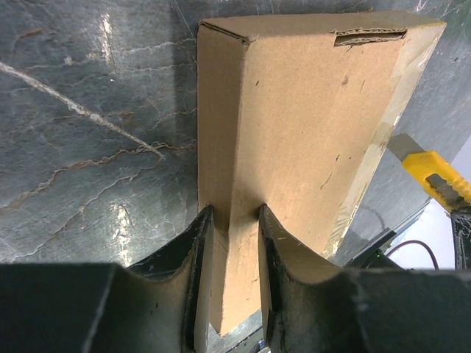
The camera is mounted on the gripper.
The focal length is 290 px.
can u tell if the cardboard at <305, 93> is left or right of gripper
right
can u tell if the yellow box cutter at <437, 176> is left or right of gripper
right
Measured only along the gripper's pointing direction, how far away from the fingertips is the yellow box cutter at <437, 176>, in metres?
0.035 m
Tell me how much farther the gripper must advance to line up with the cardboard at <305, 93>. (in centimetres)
1.5 cm
